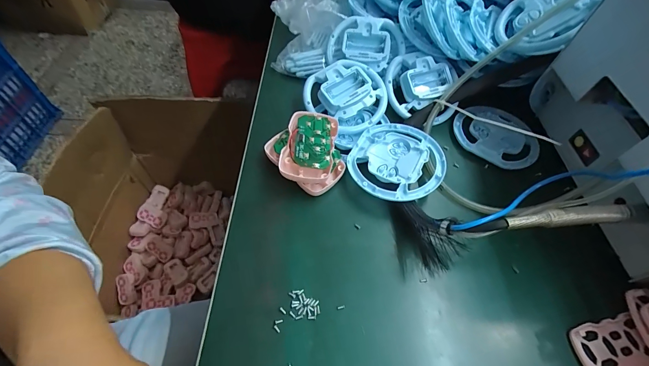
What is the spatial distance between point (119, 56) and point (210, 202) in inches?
38.82

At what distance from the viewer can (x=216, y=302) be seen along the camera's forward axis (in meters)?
0.263

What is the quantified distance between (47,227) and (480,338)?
350 millimetres

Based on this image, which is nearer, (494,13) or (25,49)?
(494,13)

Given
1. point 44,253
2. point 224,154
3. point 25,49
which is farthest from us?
point 25,49

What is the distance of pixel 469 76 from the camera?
0.377 m

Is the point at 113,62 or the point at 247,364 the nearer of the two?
the point at 247,364

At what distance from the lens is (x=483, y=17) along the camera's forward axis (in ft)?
1.314

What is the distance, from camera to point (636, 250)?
0.929 feet

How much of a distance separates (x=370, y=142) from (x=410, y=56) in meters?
0.151

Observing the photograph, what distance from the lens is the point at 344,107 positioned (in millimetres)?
370

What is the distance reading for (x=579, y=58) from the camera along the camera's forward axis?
1.015 feet

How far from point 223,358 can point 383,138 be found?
0.268m

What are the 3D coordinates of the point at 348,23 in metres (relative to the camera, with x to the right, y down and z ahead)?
(0.034, -0.225, 0.429)

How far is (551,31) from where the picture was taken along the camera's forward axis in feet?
1.115

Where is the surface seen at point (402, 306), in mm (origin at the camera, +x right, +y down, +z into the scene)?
(70, 111, 278)

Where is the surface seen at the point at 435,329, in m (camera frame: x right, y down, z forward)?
(0.096, 0.128, 0.270)

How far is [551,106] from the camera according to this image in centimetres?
38.0

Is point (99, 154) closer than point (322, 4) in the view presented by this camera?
No

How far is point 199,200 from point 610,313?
1.001m

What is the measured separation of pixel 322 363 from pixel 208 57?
0.946 meters

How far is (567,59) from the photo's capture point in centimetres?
32.1

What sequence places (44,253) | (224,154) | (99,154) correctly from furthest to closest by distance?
1. (224,154)
2. (99,154)
3. (44,253)
